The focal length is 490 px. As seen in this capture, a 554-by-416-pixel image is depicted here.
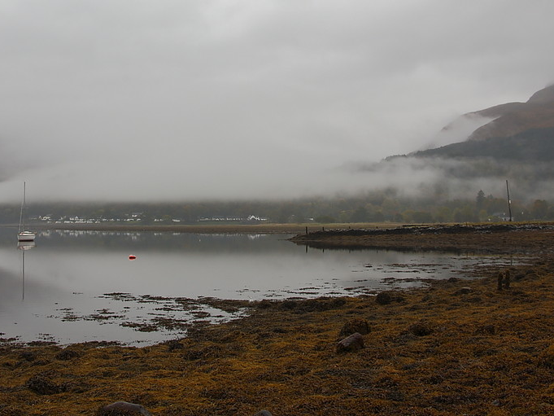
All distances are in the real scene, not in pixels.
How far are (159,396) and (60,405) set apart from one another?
187 cm

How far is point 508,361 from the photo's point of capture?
10.4 meters

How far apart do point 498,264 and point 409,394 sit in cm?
3628

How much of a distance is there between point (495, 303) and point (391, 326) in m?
5.89

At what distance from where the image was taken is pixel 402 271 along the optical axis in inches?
1557

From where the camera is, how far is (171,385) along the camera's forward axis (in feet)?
33.2

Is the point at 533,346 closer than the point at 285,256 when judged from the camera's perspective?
Yes

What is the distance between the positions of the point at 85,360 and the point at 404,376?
8.53m

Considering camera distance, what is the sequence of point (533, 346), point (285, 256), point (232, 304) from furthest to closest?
point (285, 256), point (232, 304), point (533, 346)

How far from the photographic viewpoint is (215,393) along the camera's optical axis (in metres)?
9.32

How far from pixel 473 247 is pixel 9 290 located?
185ft

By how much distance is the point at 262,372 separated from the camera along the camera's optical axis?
1085cm

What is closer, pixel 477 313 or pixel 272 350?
pixel 272 350

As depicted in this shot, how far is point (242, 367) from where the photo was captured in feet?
37.6

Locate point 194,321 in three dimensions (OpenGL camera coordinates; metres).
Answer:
(-3.45, -4.72, -19.97)

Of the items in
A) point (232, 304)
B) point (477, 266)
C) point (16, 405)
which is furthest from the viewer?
point (477, 266)

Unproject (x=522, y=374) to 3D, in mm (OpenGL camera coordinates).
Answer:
(4522, -3083, -9553)

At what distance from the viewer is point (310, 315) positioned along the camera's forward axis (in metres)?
20.1

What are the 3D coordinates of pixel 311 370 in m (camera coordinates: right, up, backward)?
(0.73, -3.57, -10.82)

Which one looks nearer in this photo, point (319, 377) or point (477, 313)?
point (319, 377)

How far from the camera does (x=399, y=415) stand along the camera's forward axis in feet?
26.0

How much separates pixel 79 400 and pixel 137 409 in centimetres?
214

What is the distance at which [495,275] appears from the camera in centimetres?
3259
